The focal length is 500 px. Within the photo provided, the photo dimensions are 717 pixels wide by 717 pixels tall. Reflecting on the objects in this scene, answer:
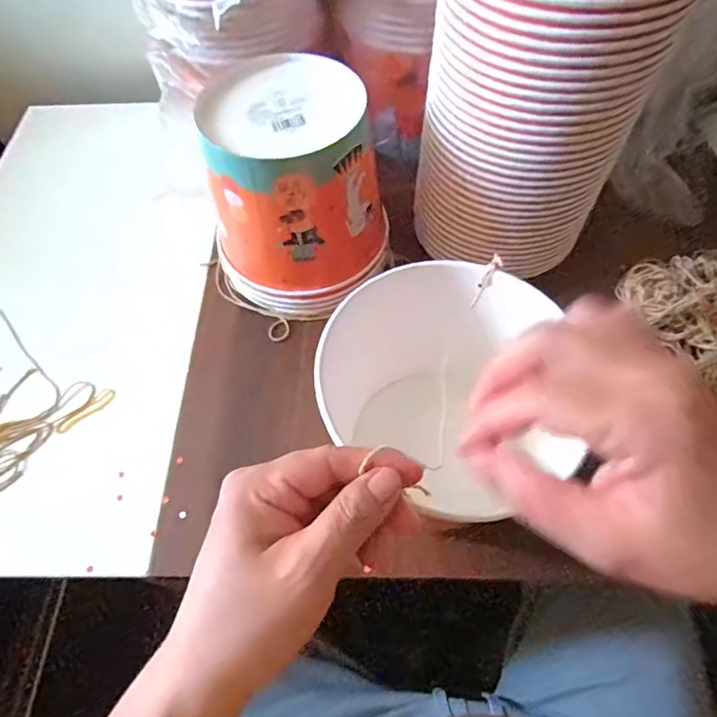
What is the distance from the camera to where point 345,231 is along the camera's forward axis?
0.412 m

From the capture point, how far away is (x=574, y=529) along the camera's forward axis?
17.1 cm

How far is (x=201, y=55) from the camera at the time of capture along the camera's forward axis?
0.442 meters

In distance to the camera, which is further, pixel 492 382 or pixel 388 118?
pixel 388 118

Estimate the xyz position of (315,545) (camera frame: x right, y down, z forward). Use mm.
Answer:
(-17, 74, 196)

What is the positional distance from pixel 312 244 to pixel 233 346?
12.8 centimetres

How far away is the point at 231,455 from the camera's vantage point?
0.417 meters

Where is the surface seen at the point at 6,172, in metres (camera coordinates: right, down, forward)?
(-0.448, -0.236, 0.633)

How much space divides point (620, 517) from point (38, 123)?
2.651 feet

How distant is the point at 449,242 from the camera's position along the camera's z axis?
514 mm

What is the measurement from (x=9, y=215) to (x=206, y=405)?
0.418 metres

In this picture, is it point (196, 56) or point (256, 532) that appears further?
point (196, 56)

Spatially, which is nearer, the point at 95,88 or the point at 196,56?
the point at 196,56

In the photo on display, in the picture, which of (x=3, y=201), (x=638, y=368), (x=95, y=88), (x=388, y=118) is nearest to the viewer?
(x=638, y=368)

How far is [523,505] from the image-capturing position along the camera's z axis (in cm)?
18.2

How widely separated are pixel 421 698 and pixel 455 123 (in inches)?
20.98

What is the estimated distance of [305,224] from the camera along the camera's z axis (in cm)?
39.2

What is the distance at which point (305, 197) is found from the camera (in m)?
0.372

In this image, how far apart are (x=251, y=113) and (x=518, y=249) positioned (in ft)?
0.912

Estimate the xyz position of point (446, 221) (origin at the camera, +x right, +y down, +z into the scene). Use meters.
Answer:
(0.089, -0.137, 0.501)

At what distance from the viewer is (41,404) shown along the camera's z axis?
0.443m

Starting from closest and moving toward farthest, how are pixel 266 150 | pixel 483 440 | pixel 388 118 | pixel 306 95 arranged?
pixel 483 440, pixel 266 150, pixel 306 95, pixel 388 118

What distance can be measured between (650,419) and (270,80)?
39.0 cm
